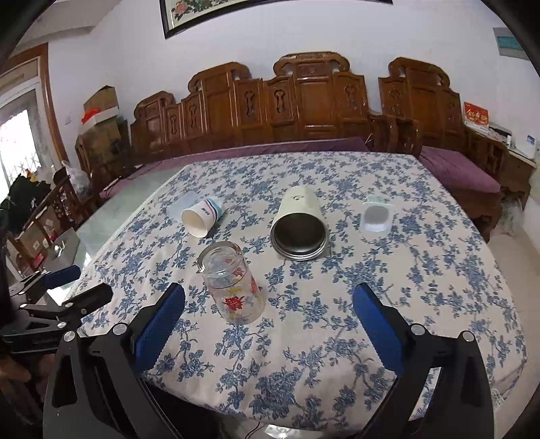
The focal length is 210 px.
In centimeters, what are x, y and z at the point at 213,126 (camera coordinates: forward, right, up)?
(143.5, -42.5, 78.6)

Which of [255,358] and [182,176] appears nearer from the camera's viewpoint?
[255,358]

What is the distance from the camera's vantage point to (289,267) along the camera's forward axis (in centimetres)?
33.2

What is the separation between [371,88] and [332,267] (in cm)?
141.0

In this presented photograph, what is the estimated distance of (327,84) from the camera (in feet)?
3.650

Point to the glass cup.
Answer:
[233, 285]

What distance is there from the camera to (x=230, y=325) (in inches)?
10.41

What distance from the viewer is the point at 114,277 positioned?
360 millimetres

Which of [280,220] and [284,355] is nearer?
[284,355]

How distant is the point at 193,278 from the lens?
344 millimetres

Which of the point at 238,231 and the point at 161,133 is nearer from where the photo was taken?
the point at 238,231

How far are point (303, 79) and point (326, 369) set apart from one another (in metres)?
1.514

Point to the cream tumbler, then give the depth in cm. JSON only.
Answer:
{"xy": [299, 226], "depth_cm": 34.8}

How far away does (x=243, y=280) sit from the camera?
0.230 metres

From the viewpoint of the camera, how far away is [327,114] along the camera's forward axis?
120.4 cm

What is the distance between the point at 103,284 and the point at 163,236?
349mm

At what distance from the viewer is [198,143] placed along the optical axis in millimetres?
1515

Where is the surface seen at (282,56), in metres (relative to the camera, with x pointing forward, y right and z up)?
(1.094, 0.098, 1.203)

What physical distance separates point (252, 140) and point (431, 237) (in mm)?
1337
